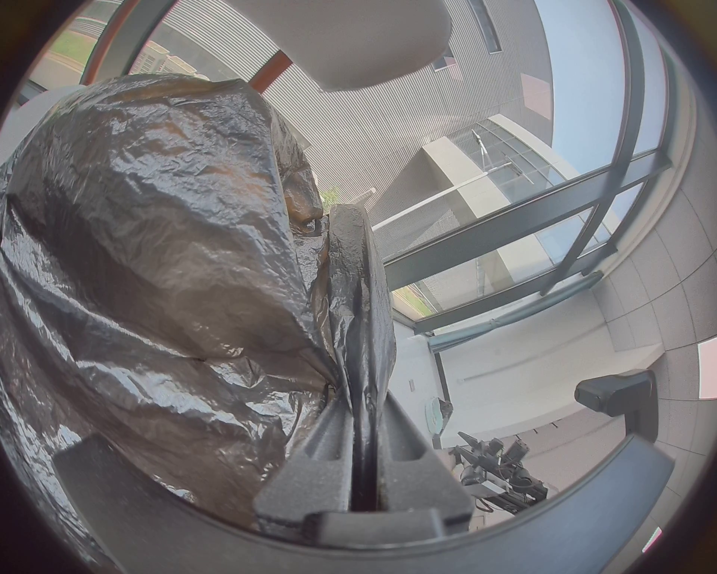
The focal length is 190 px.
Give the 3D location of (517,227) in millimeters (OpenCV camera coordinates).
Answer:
(815, -306, 800)

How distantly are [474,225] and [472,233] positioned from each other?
0.156 feet

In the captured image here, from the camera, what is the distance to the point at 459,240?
0.96 metres

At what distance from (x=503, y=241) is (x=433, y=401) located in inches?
74.54

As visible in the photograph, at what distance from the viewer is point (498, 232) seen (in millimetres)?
851

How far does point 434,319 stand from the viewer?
2.27 meters

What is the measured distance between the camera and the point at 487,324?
2.48 meters

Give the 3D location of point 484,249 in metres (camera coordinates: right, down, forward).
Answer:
(0.641, -0.191, 0.874)

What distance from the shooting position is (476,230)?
92.0cm

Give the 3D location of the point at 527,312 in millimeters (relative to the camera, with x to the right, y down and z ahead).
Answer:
(2423, 373, 2227)

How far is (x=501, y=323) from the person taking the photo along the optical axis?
7.878 feet

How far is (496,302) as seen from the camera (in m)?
1.96

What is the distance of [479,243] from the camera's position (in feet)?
2.94

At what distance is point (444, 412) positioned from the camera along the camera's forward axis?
2.04 metres
